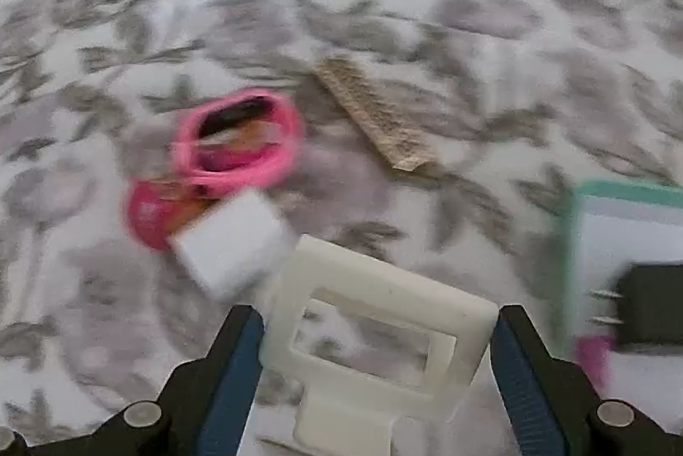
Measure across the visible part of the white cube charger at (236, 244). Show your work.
Physical size ~ 4.4 cm
Opposite edges: (190, 276), (280, 214)
Size in pixels = sqrt((280 - 190)**2 + (276 - 214)**2) = 109 px
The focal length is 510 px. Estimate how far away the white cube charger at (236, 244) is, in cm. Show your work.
Distance = focal length * physical size / size in pixels = 510 * 4.4 / 109 = 20.6 cm
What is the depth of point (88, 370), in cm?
20.6
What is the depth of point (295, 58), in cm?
29.3
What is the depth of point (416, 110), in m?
0.276
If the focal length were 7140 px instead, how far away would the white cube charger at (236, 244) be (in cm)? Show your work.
Distance = focal length * physical size / size in pixels = 7140 * 4.4 / 109 = 288.2 cm
